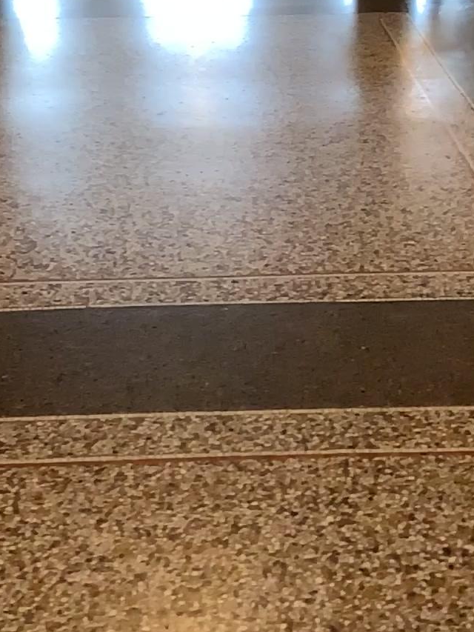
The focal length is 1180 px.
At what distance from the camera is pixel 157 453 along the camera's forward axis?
2694 mm

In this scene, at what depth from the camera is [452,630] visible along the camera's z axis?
2176 millimetres

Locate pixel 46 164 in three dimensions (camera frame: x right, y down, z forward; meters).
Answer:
(-0.72, -0.57, 4.40)

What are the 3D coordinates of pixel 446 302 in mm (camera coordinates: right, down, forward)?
(588, -38, 3339)

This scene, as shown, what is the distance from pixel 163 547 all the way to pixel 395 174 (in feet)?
7.21

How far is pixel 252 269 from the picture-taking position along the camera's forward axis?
3558 mm

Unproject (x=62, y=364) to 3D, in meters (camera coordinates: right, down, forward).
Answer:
(-0.44, 0.12, 3.05)

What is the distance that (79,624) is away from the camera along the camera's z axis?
2206 mm

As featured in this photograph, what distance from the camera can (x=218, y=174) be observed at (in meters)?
4.27

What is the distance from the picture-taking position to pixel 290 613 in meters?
2.22

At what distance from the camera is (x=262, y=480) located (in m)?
2.60

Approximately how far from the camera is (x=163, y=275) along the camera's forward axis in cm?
353

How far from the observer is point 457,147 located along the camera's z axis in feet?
14.7
